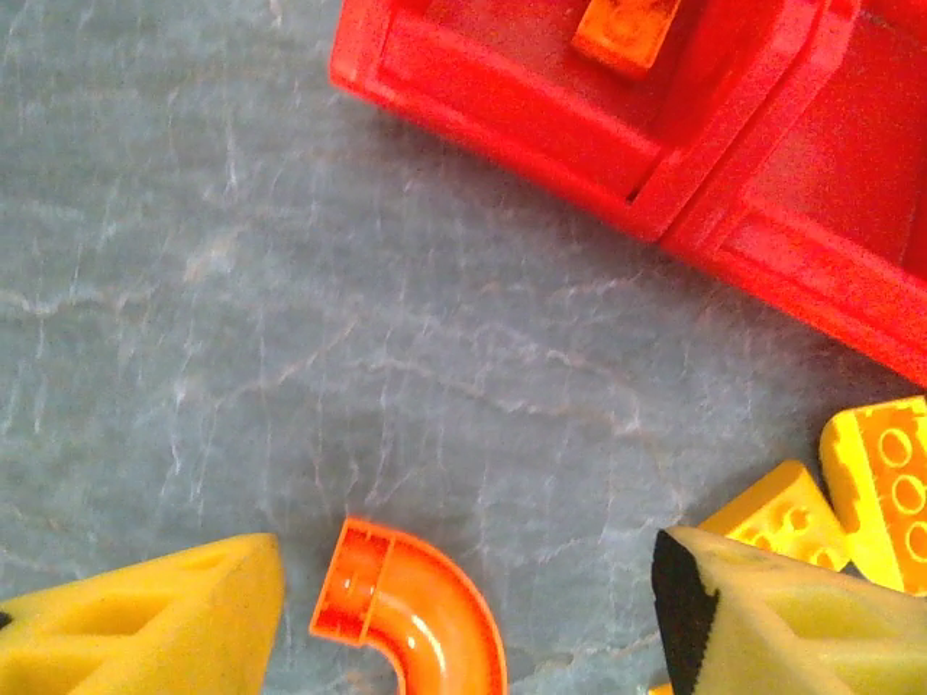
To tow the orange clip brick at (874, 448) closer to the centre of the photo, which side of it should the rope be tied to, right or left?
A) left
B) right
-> A
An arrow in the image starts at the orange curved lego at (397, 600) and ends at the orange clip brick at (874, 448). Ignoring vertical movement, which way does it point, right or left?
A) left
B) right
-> B
